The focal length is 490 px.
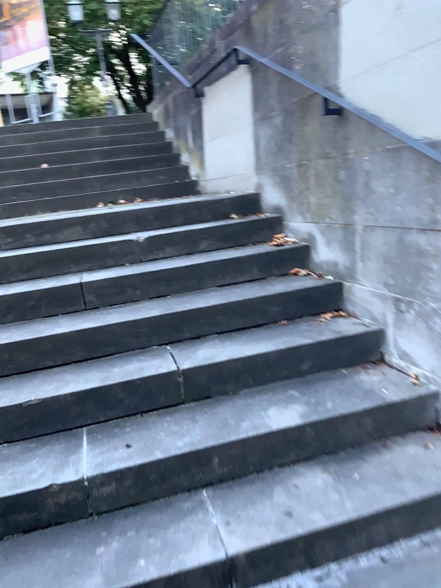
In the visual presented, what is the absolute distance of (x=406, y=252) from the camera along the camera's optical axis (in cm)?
192

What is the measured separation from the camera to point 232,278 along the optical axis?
8.46 ft

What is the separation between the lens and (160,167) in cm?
494

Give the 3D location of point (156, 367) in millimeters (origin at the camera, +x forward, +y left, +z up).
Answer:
(1956, 252, -319)

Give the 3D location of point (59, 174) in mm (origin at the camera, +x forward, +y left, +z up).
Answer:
(4641, 1512, 1069)

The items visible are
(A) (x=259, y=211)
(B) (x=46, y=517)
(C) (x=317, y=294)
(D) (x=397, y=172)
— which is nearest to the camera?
(B) (x=46, y=517)

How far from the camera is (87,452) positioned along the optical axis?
168cm

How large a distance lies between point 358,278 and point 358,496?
1056mm

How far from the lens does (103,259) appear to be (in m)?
2.70

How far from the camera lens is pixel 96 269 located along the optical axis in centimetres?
262

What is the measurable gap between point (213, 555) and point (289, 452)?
46 centimetres

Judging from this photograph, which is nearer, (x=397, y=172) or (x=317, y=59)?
(x=397, y=172)

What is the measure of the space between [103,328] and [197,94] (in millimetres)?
3119

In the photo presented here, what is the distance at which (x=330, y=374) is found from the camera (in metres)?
2.05

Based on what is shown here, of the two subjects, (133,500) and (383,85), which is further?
(383,85)

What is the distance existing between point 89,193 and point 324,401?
129 inches

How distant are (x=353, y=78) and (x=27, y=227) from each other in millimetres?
2037

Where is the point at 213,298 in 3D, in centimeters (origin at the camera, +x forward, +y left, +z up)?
(232, 3, -5)

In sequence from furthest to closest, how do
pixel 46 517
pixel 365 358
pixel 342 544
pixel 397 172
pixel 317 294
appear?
pixel 317 294
pixel 365 358
pixel 397 172
pixel 46 517
pixel 342 544

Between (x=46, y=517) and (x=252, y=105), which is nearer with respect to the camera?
(x=46, y=517)

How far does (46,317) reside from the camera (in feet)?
7.60

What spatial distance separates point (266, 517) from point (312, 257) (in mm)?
1496

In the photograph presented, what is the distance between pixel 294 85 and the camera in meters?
2.67
